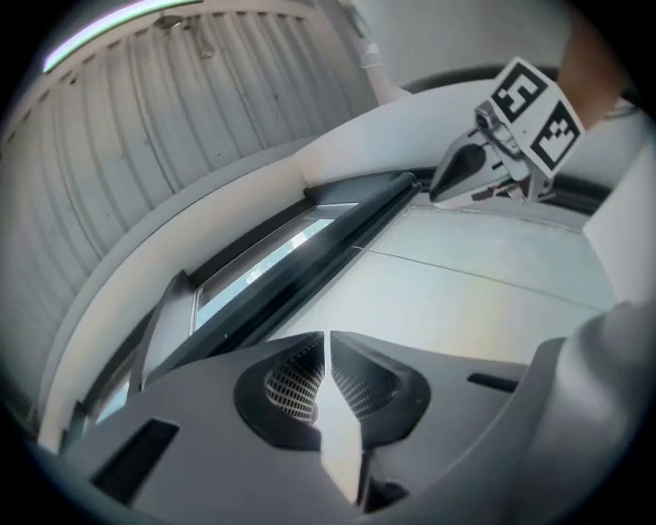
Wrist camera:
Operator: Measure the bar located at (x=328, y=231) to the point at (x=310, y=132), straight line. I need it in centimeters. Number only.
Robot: 140.5
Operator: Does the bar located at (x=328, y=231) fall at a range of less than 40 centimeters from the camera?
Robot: yes
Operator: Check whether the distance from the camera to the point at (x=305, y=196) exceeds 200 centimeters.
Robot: no
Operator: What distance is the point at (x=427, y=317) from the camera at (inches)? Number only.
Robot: 7.5
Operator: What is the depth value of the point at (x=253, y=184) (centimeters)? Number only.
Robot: 78.9
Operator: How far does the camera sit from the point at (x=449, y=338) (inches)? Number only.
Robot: 6.1
